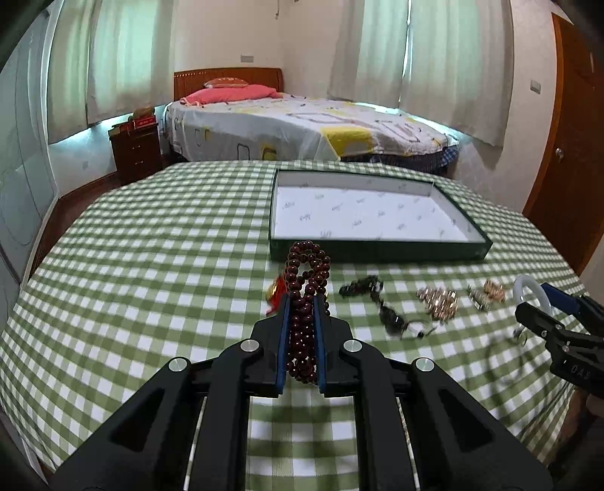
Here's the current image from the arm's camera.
The spot at (104, 200) — depth in millimeters? Use a full sentence.
The depth of the spot at (104, 200) is 359 millimetres.
The spot at (188, 242) and the spot at (308, 108): distance in millimeters? Use a full sentence.
The Euclidean distance from the spot at (188, 242) to the spot at (308, 108) measures 1147 millimetres.
Based on this photo, what's the distance between the spot at (387, 362) and the spot at (355, 329) in millimeters? Use a full sentence.
The real-world distance between the spot at (387, 362) and the spot at (355, 329) is approximately 141 millimetres.
Work out which of the spot at (410, 341) and the spot at (188, 242) is closer to the camera. Use a full sentence.
Between the spot at (410, 341) and the spot at (188, 242), the lens is nearest to the spot at (410, 341).
Is distance camera to the spot at (308, 108) smaller than 2200 millimetres? (yes/no)
yes
